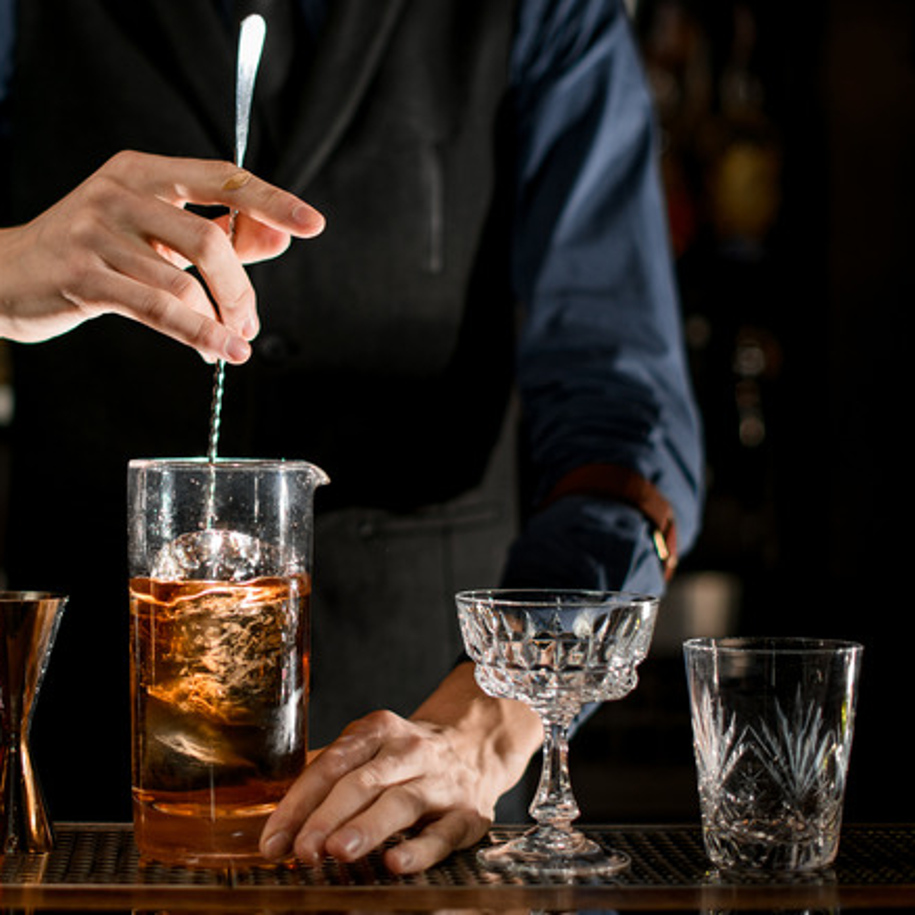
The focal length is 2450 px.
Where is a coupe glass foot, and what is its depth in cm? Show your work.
Pixel: (552, 855)
Edge pixels: (479, 853), (629, 859)
Size in the image = sqrt((629 - 479)^2 + (859 - 853)^2) = 150 px
Real size ≈ 6.9 cm
Distance = focal length * real size / size in the image = 2450 * 6.9 / 150 = 112.7 cm
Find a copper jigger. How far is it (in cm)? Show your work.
Pixel: (13, 707)
Edge pixels: (13, 851), (17, 592)
Size in the image = sqrt((17 - 13)^2 + (851 - 592)^2) = 259 px
Real size ≈ 11.9 cm
Distance = focal length * real size / size in the image = 2450 * 11.9 / 259 = 112.6 cm
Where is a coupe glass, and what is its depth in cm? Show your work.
Pixel: (556, 690)
Edge pixels: (554, 874), (556, 590)
Size in the image = sqrt((556 - 554)^2 + (874 - 590)^2) = 284 px
Real size ≈ 13.0 cm
Distance = focal length * real size / size in the image = 2450 * 13.0 / 284 = 112.1 cm
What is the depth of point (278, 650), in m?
1.10
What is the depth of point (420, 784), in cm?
114.5
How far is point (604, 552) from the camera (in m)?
1.38
